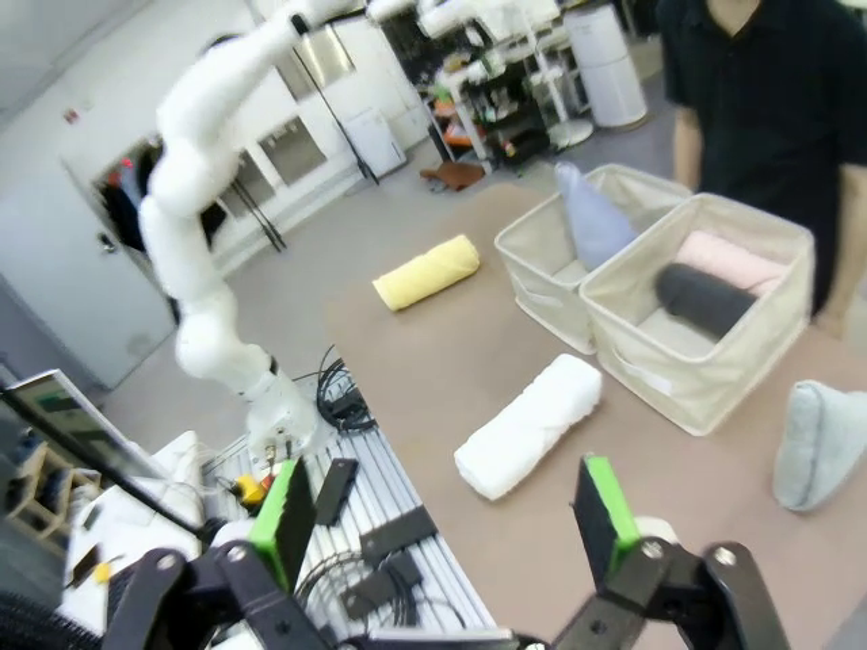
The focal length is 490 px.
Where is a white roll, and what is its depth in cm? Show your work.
Location: (501, 454)
Opposite edges: (470, 484), (590, 366)
Apparent span = √((590 − 470)² + (484 − 366)²) = 168 px
Physical span ≈ 22.0 cm
Depth = focal length × physical span ÷ apparent span = 490 × 22.0 ÷ 168 = 64.2 cm
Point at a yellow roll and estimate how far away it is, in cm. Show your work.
Location: (450, 263)
Opposite edges: (382, 298), (474, 249)
Apparent span = √((474 − 382)² + (298 − 249)²) = 104 px
Physical span ≈ 20.9 cm
Depth = focal length × physical span ÷ apparent span = 490 × 20.9 ÷ 104 = 98.5 cm
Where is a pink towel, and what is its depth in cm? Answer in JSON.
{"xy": [709, 253], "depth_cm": 65.9}
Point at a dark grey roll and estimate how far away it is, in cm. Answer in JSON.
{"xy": [691, 294], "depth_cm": 64.2}
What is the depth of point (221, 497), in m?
1.02
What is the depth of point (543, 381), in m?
0.64
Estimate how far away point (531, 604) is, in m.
0.51
